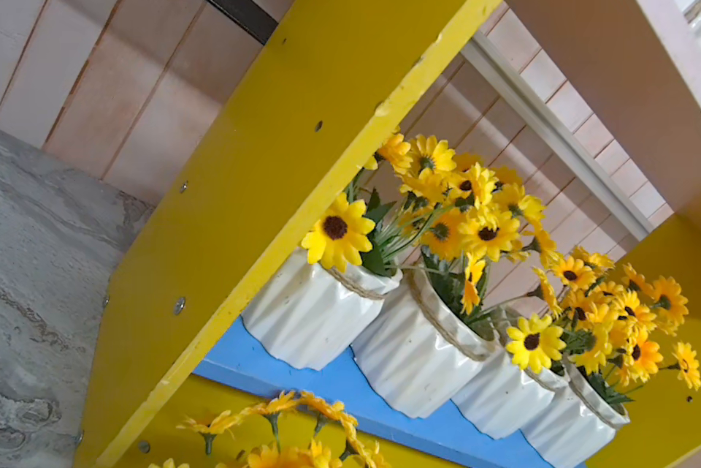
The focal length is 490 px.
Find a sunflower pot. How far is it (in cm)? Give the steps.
Location: (569, 432)
Endpoints: (544, 459), (599, 397)
Span in the image = √((599 - 544)² + (459 - 397)²) = 83 px
Actual span ≈ 7.7 cm
Distance = focal length · actual span / span in the image = 490 · 7.7 / 83 = 45.5 cm
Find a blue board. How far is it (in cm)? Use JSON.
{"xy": [237, 365], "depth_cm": 28.1}
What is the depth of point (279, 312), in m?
0.297
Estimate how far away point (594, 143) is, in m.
0.709
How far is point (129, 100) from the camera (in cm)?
52.3
